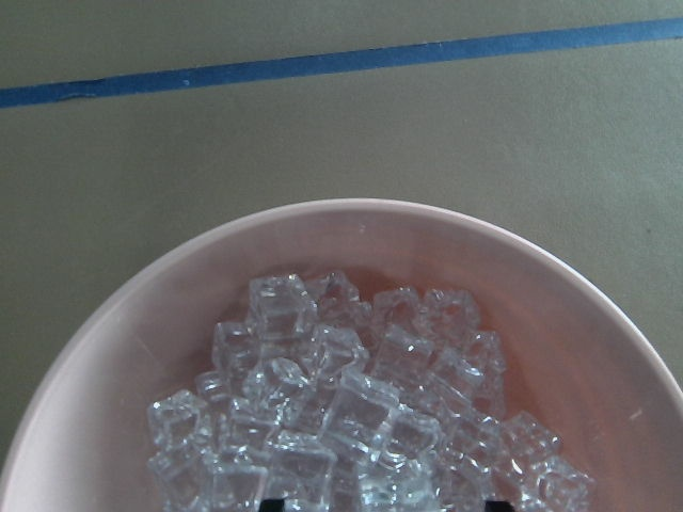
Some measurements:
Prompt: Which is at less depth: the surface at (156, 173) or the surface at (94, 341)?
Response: The surface at (94, 341)

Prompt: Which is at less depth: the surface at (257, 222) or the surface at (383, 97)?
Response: The surface at (257, 222)

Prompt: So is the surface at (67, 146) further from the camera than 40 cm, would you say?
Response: No

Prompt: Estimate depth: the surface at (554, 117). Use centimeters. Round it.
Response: 25 cm

